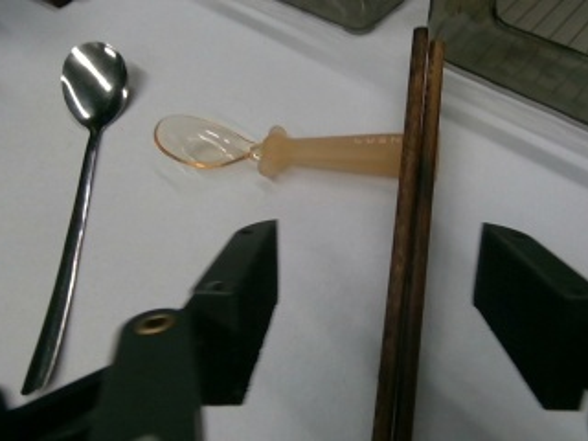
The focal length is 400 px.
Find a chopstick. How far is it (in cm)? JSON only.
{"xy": [399, 366], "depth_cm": 13.2}
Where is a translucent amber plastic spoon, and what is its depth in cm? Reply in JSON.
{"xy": [206, 146], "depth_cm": 19.8}
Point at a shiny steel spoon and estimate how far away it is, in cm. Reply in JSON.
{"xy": [92, 78], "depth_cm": 21.5}
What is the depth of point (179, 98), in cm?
21.9
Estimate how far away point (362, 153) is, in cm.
17.0
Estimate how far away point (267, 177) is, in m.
0.184
